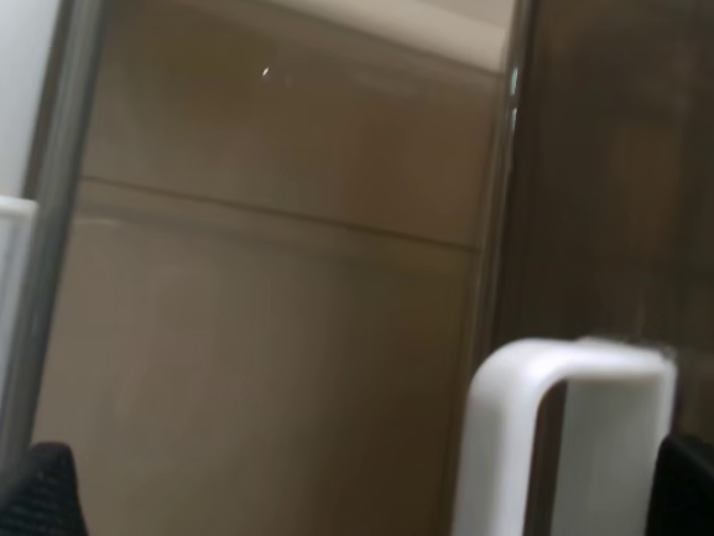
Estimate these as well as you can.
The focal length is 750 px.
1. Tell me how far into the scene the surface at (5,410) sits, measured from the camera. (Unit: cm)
22.4
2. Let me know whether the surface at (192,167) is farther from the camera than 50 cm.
No
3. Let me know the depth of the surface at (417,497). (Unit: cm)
29.2
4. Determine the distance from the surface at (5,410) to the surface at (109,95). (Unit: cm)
9.9
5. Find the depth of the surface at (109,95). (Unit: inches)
9.1
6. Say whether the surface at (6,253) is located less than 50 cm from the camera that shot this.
Yes
